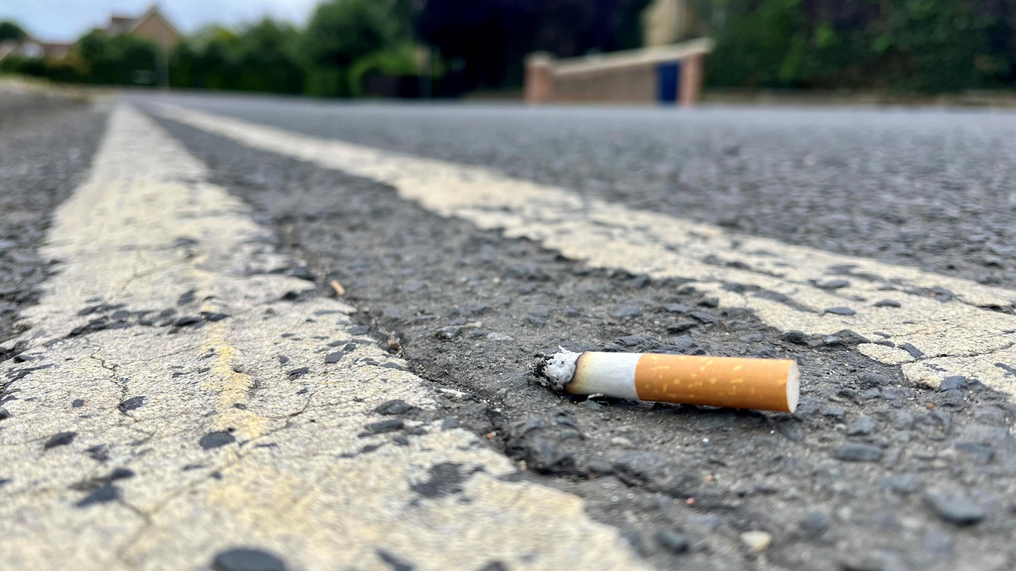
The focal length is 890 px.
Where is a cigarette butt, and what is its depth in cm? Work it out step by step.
Location: (678, 379)
Opposite edges: (541, 369), (798, 387)
Size in pixels = sqrt((798 - 541)**2 + (387 - 369)**2) = 258 px
Real size ~ 3.9 cm
Distance = focal length * real size / size in pixels = 890 * 3.9 / 258 = 13.5 cm
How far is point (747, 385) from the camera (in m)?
0.13
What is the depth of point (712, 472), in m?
0.13
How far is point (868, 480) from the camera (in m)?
0.13
